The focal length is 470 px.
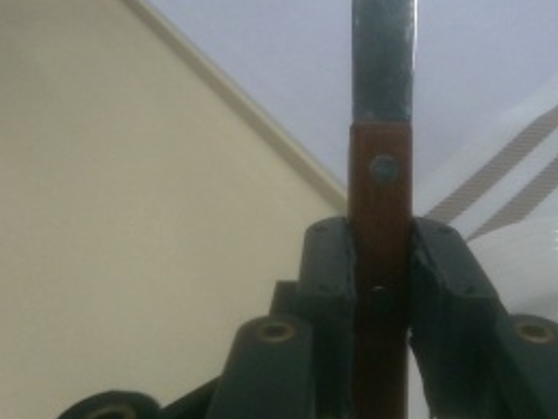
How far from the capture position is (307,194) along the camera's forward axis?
0.798ft

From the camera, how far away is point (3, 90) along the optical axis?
0.30 meters

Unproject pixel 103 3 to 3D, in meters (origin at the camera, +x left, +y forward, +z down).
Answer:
(0.114, 0.330, -0.136)

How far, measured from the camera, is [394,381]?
8.7 centimetres

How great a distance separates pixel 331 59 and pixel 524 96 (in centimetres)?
11.8

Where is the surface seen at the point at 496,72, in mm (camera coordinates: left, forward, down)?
(-132, 274, -83)

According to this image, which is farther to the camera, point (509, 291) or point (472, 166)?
point (472, 166)

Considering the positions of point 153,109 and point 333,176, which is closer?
point 333,176

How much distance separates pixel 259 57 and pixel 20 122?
0.463 ft

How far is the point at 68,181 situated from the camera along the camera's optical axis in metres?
0.26

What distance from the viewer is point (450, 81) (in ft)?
0.90

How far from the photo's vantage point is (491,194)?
0.23 metres

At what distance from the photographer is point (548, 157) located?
0.24 metres

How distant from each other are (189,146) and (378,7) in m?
0.18

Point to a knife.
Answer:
(381, 127)

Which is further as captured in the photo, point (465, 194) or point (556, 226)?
point (465, 194)

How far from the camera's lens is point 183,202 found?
24.9 cm

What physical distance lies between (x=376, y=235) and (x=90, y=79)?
10.15 inches
